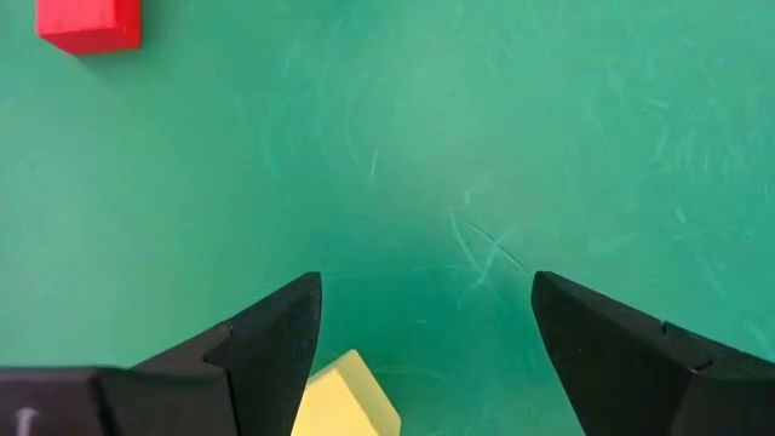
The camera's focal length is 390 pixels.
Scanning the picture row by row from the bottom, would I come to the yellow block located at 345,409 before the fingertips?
Yes.
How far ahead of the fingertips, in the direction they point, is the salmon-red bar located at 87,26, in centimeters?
5.7 centimeters.
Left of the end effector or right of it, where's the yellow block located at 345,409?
Should be left.
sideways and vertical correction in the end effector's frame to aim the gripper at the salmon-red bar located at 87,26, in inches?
The gripper should go 4.6 inches left and 2.8 inches up.
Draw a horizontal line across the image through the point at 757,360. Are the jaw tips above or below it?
The jaw tips appear above the point at 757,360 in the image.
